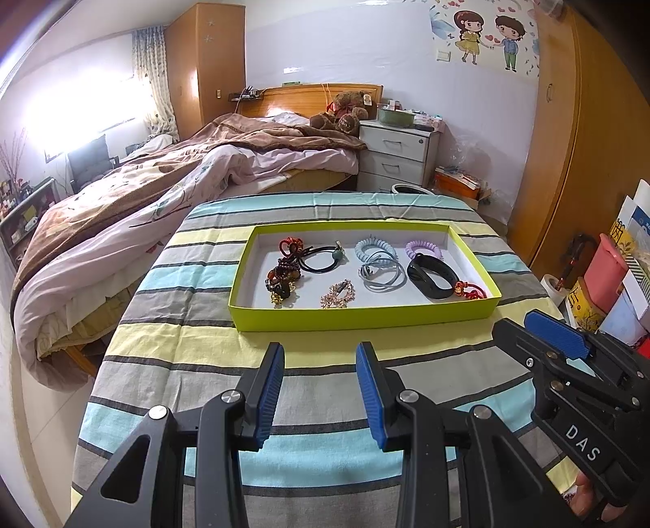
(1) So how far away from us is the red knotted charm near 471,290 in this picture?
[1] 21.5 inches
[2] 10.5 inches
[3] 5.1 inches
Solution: 2
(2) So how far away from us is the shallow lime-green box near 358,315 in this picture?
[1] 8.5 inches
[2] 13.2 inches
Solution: 1
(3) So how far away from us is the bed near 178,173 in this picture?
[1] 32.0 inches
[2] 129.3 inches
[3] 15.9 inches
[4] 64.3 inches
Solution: 1
